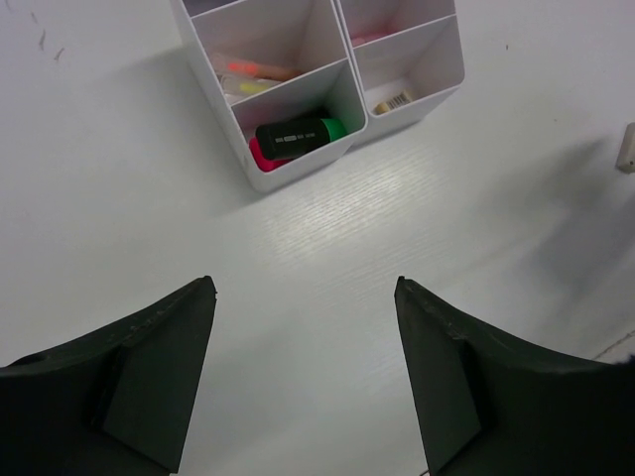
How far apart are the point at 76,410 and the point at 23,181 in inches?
12.80

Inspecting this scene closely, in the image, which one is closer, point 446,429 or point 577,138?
point 446,429

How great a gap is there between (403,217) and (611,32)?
1.117 ft

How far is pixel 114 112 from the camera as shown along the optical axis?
0.330 metres

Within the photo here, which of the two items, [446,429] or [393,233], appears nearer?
[446,429]

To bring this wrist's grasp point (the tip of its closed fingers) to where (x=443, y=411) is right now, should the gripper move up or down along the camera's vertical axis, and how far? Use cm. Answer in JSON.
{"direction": "down", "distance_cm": 2.5}

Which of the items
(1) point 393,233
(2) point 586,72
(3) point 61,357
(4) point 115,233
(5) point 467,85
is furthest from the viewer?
(2) point 586,72

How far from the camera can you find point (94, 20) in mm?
335

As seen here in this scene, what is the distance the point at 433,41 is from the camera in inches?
12.84

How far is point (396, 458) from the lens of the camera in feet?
1.122

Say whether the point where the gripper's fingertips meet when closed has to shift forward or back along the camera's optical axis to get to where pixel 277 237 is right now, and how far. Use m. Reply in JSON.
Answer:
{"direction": "forward", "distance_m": 0.196}

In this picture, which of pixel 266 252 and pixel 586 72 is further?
pixel 586 72

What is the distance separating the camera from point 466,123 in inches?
15.45

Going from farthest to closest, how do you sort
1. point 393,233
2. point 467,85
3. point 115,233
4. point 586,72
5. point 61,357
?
point 586,72, point 467,85, point 393,233, point 115,233, point 61,357

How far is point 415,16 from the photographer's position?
1.113ft

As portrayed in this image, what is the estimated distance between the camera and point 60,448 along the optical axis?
0.064 m

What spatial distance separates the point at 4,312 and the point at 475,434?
1.168 feet

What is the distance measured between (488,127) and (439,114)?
0.056 meters

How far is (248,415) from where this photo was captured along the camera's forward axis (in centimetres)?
32.4

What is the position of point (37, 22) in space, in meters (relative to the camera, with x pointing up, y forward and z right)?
(0.183, 0.326, -0.241)

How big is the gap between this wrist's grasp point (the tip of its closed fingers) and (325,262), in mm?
201

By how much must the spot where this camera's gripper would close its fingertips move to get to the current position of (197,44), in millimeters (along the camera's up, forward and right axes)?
(139, 91, -70)

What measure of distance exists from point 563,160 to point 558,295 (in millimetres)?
143

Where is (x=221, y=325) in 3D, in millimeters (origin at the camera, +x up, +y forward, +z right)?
(-74, 328, -84)

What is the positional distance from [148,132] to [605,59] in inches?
19.42

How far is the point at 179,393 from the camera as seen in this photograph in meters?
0.113

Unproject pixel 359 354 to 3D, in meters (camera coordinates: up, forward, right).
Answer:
(-0.104, 0.347, 0.034)
